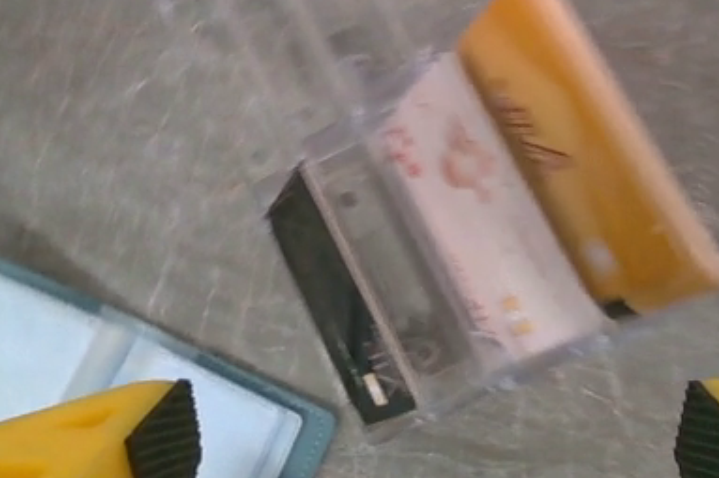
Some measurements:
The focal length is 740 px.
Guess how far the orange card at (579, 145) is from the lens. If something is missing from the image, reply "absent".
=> The photo places the orange card at (579, 145) at a depth of 7 inches.
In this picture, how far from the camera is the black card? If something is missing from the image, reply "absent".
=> The black card lies at roughly 10 inches from the camera.
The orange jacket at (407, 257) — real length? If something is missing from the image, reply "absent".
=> absent
